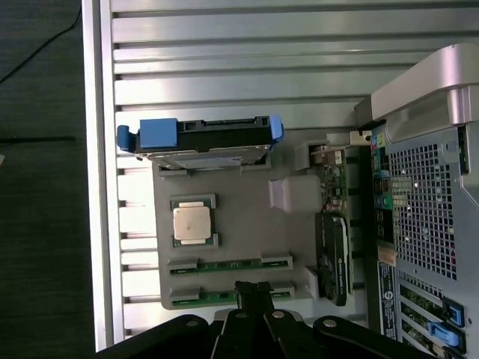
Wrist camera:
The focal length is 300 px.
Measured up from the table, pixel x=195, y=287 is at 0 millimeters.
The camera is 365 millimeters above the table.
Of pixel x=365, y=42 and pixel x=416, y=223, pixel x=416, y=223 is higher.
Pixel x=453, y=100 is 154 millimeters above the table.
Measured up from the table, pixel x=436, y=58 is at 154 millimeters.
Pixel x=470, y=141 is 148 millimeters above the table.
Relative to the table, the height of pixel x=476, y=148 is 148 millimeters.
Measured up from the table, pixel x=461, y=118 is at 156 millimeters.
